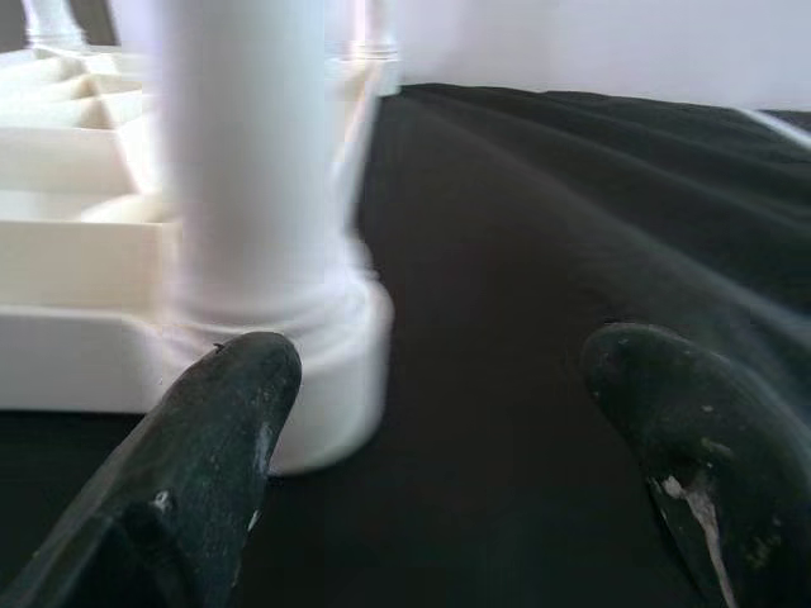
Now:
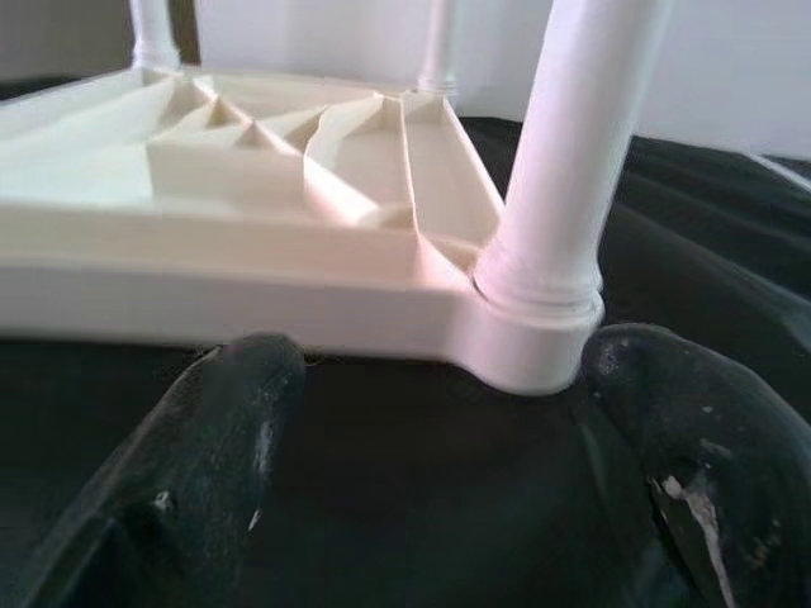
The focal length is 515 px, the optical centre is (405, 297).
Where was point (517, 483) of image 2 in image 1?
out of view
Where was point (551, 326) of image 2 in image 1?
hidden
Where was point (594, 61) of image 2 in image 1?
out of view
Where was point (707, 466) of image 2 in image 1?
on the gripper
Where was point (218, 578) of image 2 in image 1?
on the gripper
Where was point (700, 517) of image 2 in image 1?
on the gripper
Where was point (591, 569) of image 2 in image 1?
out of view
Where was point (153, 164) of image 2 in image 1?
out of view
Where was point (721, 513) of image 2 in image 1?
on the gripper
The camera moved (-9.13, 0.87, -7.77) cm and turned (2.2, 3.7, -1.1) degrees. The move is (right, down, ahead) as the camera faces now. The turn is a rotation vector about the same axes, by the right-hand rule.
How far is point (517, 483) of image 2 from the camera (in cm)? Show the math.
In image 1: out of view, so can't triangulate
Depth ~ 16.9 cm
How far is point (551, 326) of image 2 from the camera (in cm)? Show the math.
In image 1: hidden, so can't triangulate
Depth ~ 19.8 cm
